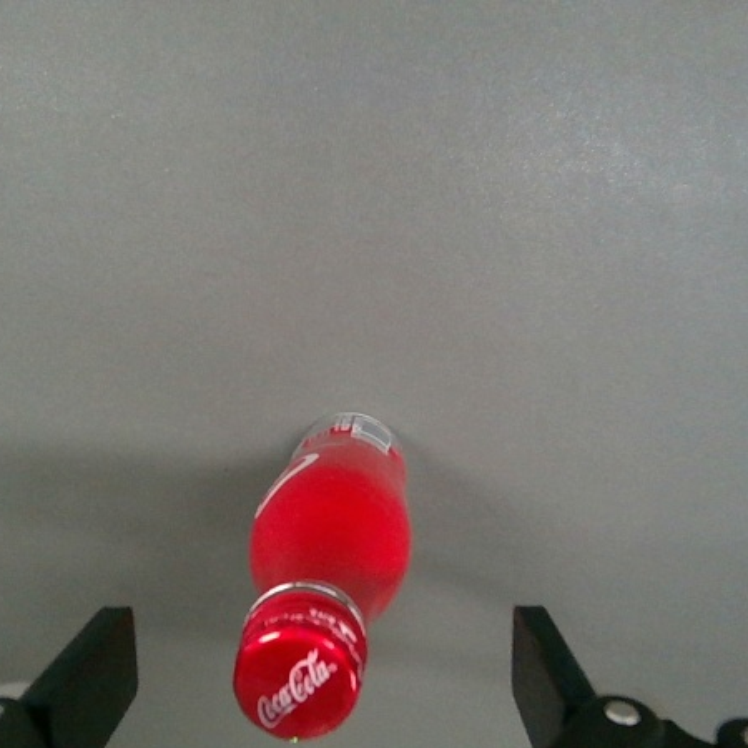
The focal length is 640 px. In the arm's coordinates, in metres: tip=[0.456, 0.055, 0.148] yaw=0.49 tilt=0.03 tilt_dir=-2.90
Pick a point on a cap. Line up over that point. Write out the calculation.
Cap: pixel (301, 682)
Spot straight below the gripper: (316, 619)
Offset right in the picture: about 0.000 m
Offset up in the picture: about 0.002 m
Picture right, in the arm's axes = (cos(yaw), sin(yaw)) = (cos(0.49), sin(0.49)) = (0.882, 0.471)
Picture up, in the arm's axes = (-sin(yaw), cos(yaw)) = (-0.471, 0.882)
Move = offset right * picture right + offset up * picture up = 0.000 * (0.882, 0.471) + 0.002 * (-0.471, 0.882) = (-0.001, 0.002) m
Goal = tip + move = (0.456, 0.055) + (-0.001, 0.002) = (0.455, 0.057) m
Distance to move = sqrt((-0.001)^2 + 0.002^2) = 0.002 m
Lined up before the move (within 0.02 m)? 0.002 < 0.02, so yes
